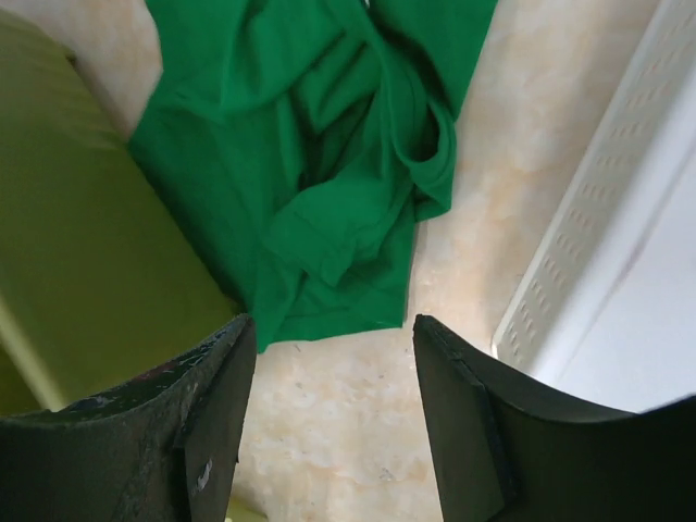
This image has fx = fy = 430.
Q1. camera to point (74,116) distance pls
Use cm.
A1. 28 centimeters

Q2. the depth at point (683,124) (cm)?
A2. 15 centimeters

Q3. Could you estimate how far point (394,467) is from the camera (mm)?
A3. 317 millimeters

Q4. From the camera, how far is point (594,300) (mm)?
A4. 171 millimeters

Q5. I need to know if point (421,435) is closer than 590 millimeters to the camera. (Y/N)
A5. Y

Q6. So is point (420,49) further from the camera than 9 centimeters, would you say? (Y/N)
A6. Y

